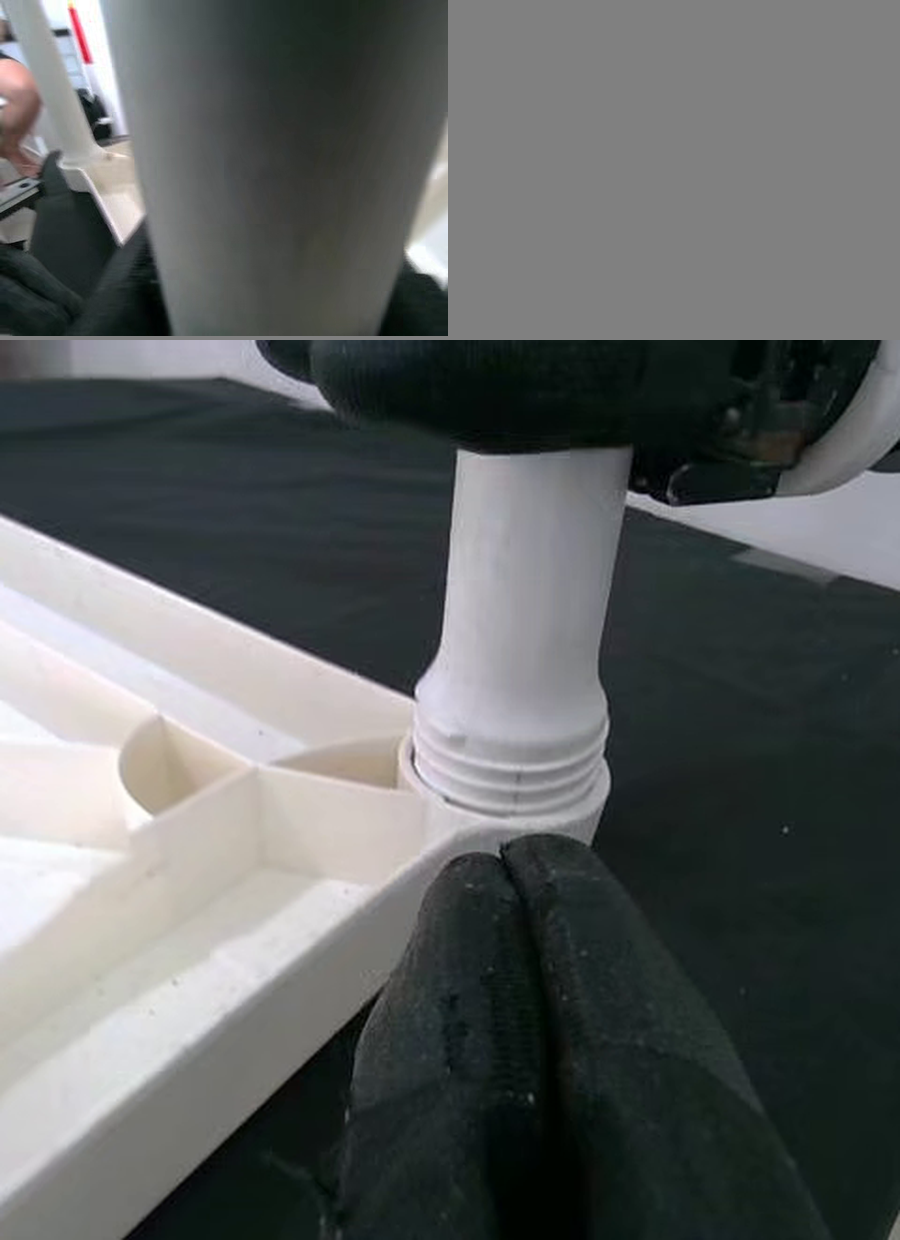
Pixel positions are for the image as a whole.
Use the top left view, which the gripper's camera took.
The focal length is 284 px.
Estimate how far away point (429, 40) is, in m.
0.041
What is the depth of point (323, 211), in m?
0.050
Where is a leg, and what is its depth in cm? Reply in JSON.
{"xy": [281, 169], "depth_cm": 4.7}
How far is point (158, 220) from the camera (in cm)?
6.1
